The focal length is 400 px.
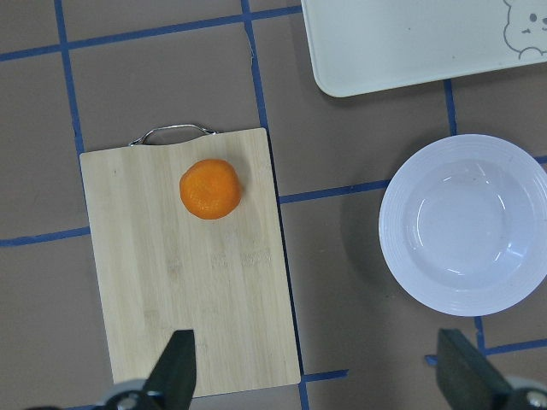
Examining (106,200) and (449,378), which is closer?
(449,378)

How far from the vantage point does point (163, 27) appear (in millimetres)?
513

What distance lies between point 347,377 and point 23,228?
476 mm

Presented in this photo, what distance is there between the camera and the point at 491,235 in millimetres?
513

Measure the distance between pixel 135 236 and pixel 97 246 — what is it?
5.3 cm

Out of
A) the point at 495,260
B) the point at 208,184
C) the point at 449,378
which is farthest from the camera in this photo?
the point at 495,260

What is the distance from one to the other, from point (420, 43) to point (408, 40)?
0.017 metres

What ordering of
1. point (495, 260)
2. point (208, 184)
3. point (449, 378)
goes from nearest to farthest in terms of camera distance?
1. point (449, 378)
2. point (208, 184)
3. point (495, 260)

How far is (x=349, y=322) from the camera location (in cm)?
52.5

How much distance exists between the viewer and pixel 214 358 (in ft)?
1.718

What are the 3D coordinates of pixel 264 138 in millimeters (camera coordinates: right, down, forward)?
(-17, -85, 512)

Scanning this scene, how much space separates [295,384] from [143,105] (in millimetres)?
421

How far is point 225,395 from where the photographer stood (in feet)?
1.740

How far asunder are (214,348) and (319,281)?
16.5 centimetres

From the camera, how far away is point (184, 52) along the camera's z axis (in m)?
0.513

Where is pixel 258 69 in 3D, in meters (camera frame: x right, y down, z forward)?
(-0.024, -0.175, 0.513)

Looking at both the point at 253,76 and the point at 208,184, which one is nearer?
the point at 208,184

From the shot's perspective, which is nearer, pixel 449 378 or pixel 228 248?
pixel 449 378

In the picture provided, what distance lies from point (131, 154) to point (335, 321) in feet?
1.138

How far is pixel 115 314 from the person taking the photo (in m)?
0.523

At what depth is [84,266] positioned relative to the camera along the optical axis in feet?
1.725

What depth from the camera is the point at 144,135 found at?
1.696ft

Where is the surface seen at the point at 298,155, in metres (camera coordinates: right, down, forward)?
(0.028, -0.065, 0.517)
